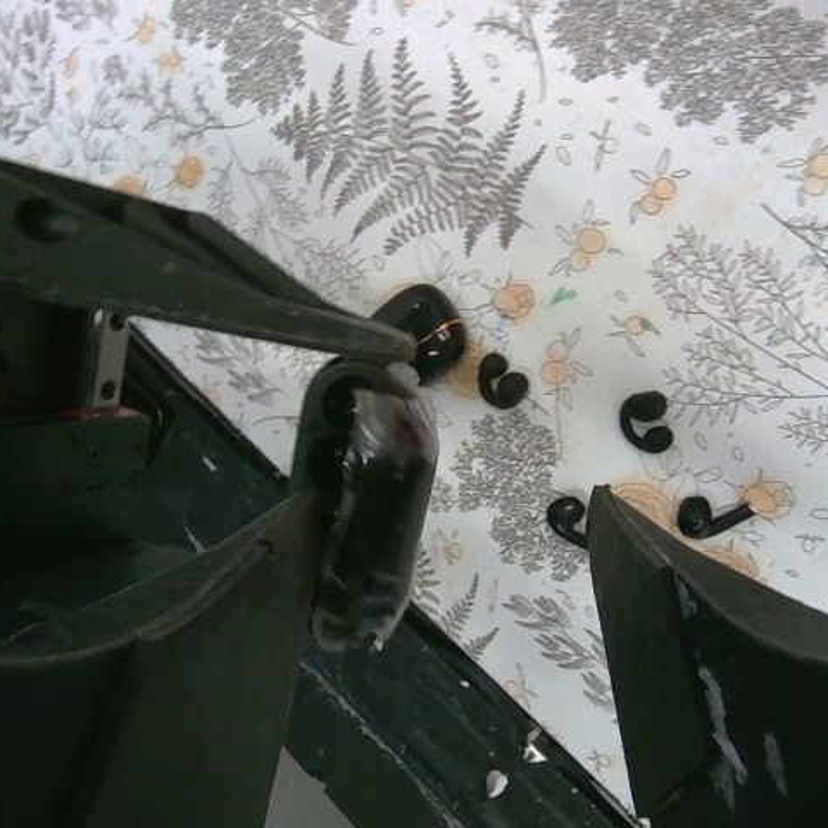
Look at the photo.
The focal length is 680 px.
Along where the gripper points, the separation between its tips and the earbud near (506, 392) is 0.129 meters.
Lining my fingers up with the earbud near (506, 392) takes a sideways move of 0.022 meters right.
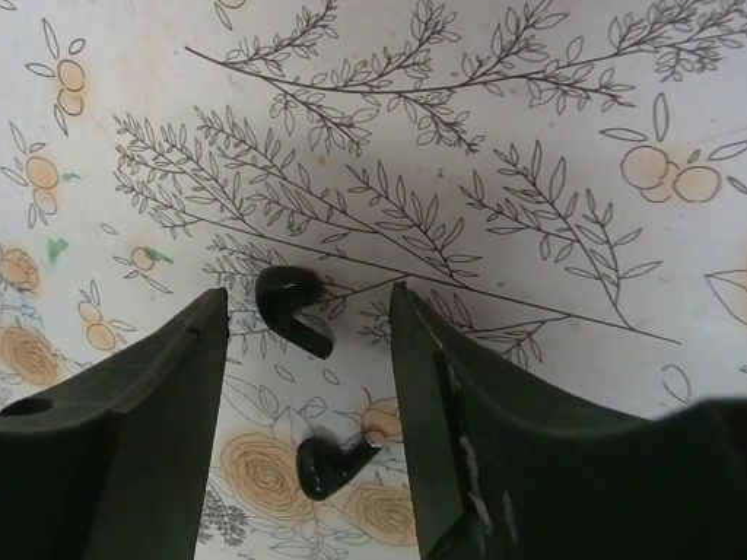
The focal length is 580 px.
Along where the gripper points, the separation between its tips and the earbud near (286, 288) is 0.007 meters.
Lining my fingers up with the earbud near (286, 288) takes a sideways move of 0.006 meters left.
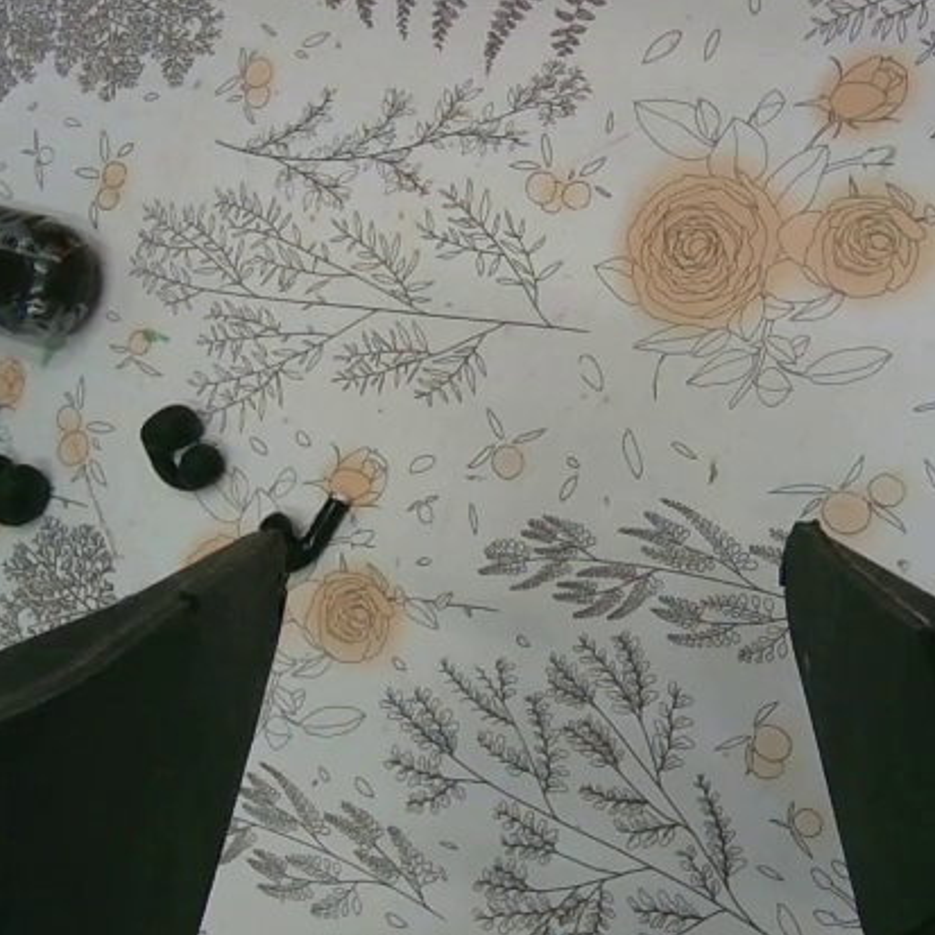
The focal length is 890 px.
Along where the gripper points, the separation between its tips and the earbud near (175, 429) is 0.093 meters.
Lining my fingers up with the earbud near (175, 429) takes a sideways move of 0.110 meters left.
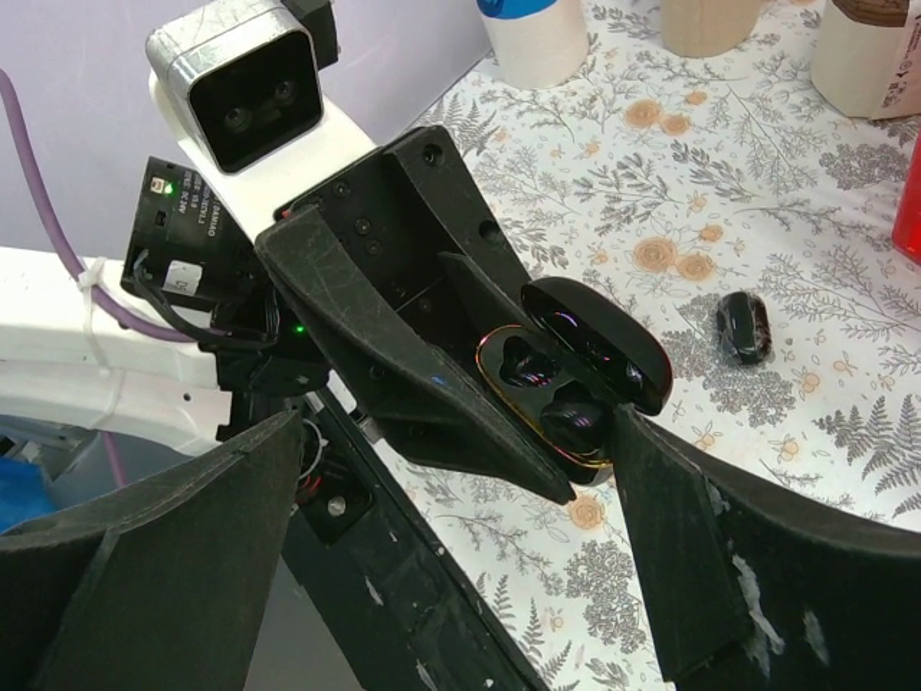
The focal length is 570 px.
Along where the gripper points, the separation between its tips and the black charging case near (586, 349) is 0.023 meters.
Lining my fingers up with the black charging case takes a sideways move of 0.037 meters right.
